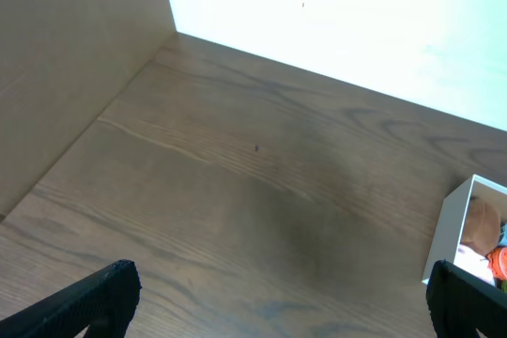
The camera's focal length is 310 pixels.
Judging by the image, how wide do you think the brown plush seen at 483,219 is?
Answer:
5.5 centimeters
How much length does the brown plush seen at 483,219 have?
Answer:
8.6 centimeters
